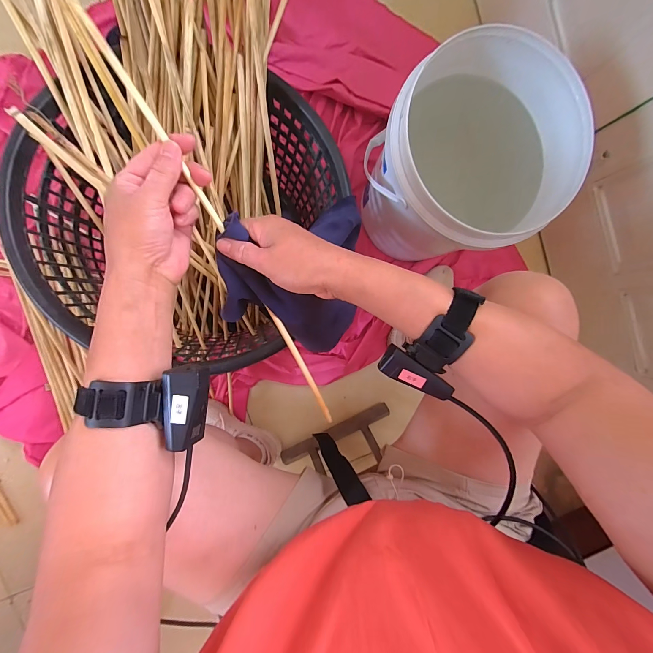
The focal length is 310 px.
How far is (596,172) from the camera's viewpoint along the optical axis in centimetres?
60.4

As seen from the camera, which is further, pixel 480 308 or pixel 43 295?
pixel 43 295

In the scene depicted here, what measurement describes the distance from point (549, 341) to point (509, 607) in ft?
0.584

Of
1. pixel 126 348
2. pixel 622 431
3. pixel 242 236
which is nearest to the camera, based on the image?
pixel 622 431

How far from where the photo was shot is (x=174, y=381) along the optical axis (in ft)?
0.817

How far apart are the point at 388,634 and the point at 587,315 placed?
0.794 m

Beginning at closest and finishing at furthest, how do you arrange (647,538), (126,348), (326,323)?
(647,538)
(126,348)
(326,323)

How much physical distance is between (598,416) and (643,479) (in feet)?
0.159

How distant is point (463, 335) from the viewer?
25.3 centimetres

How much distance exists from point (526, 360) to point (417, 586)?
17.9 centimetres

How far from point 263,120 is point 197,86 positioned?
0.108 m

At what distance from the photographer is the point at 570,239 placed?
2.244ft

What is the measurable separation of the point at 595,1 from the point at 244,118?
0.653 m

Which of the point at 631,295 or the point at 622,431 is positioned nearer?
the point at 622,431

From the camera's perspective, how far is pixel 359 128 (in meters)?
0.704

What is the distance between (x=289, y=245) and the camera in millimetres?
259

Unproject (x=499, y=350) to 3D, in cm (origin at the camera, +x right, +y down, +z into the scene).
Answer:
(14.1, 2.0, 24.9)

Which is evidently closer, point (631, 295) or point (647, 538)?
point (647, 538)

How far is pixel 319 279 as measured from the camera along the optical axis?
26.4 centimetres

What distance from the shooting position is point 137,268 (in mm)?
243

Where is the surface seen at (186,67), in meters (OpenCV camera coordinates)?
(-0.190, -0.352, 0.418)

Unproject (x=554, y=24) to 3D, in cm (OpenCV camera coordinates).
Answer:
(45.0, -59.6, 60.6)

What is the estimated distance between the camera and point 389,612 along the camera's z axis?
18.5cm
